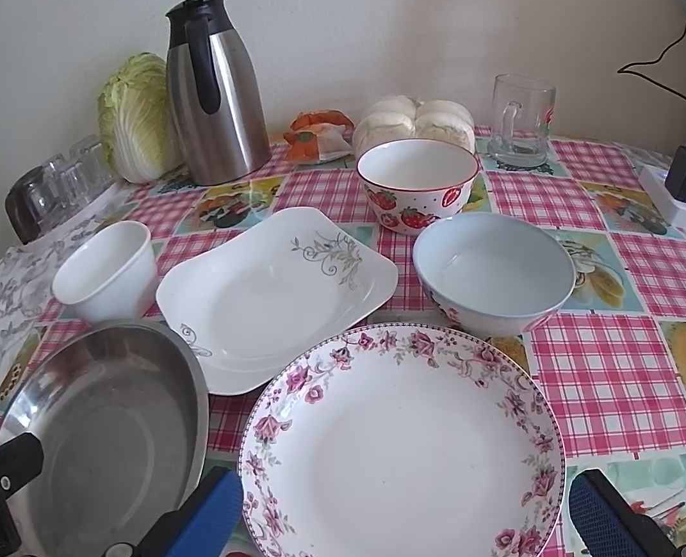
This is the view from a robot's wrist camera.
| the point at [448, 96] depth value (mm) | 620 |
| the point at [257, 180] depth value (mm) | 523 |
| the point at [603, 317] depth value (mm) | 272 |
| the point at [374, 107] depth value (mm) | 493 |
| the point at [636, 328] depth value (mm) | 258 |
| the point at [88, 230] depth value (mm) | 532 |
